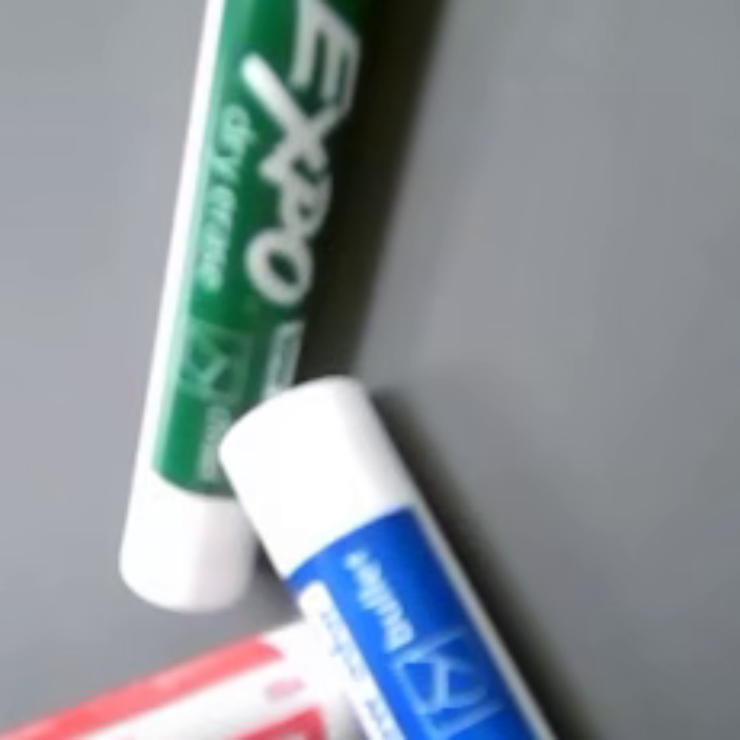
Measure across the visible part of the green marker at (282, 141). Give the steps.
Actual span ~ 1.5 cm
Edge pixels: (190, 124), (341, 153)
Span in pixels = sqrt((341 - 190)**2 + (153 - 124)**2) = 154 px
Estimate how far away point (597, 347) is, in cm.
9.4
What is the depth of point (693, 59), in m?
0.08
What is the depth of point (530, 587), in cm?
10.7
